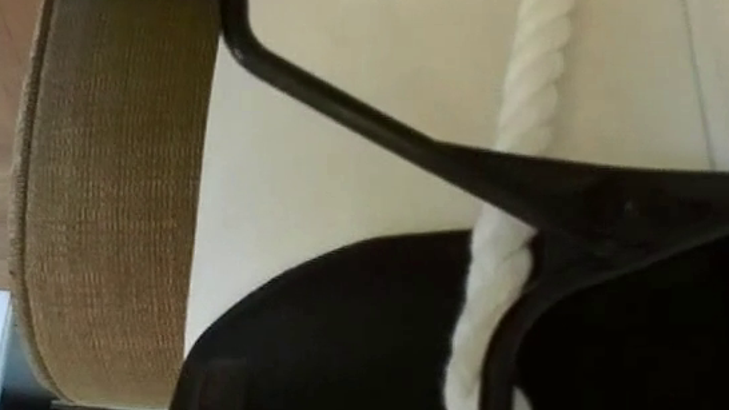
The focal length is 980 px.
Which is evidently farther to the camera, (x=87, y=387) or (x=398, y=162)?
(x=87, y=387)

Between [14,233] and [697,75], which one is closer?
[697,75]

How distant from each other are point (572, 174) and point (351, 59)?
119 mm

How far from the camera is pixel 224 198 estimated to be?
33.5 cm

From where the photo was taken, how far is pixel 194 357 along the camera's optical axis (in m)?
0.314

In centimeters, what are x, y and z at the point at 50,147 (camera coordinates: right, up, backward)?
(-21.5, 3.9, -66.6)

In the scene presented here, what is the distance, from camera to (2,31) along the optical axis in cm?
161.5

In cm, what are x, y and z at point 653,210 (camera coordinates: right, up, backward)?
(5.9, -0.1, -20.7)

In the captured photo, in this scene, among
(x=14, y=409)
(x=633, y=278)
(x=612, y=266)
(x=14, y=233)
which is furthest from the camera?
(x=14, y=409)

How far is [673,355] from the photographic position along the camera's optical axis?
22.7cm

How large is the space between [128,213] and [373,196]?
410 millimetres

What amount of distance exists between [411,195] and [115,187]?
424 millimetres

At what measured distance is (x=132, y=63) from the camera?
2.210ft

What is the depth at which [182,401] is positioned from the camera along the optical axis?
305 millimetres

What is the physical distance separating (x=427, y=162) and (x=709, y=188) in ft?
0.195

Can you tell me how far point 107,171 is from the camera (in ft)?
2.158

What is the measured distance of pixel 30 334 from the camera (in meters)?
0.688

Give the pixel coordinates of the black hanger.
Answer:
(613, 214)
